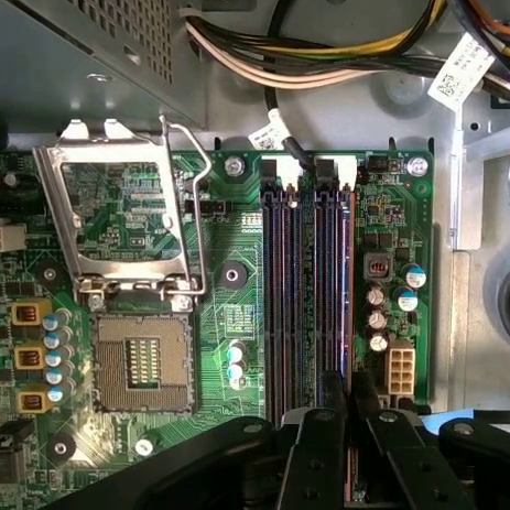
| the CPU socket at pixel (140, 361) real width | 1.6 inches. |
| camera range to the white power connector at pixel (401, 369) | 6.6 inches. |
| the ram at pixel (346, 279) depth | 6.3 inches. |
